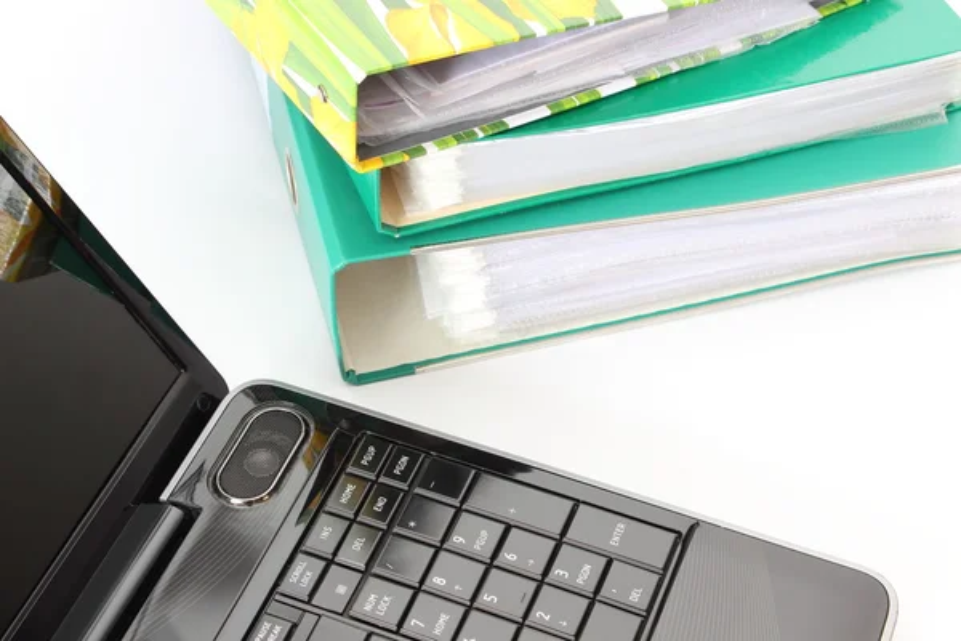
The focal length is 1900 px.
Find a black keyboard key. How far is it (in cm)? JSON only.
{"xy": [622, 537], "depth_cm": 59.3}
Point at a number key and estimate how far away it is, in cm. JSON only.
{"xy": [506, 595], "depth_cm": 58.2}
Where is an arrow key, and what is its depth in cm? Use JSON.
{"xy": [454, 577], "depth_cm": 58.7}
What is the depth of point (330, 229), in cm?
62.2
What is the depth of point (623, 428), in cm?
65.4
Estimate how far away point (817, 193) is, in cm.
64.9
